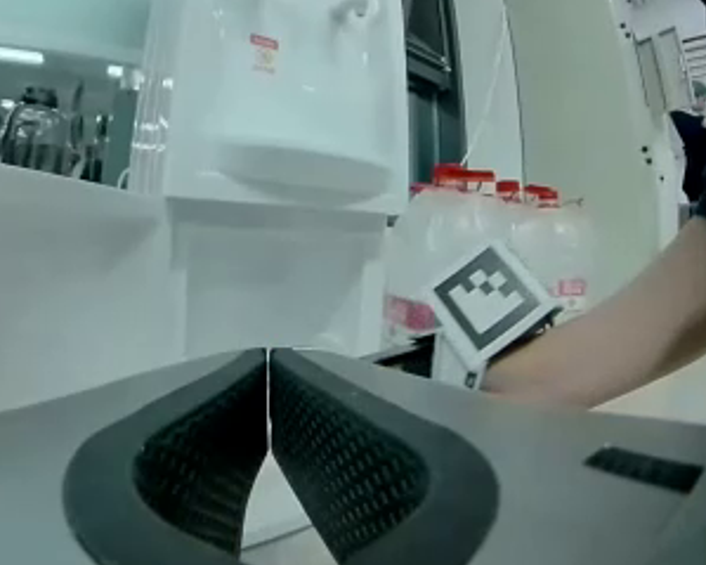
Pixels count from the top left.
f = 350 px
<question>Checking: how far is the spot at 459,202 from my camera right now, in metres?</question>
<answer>around 0.726 m</answer>
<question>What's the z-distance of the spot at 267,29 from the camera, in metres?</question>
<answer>around 0.312 m</answer>
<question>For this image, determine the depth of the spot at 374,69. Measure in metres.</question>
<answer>around 0.411 m</answer>
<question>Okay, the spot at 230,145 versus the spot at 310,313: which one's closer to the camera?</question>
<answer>the spot at 230,145</answer>
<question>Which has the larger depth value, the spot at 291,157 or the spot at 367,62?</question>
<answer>the spot at 367,62</answer>
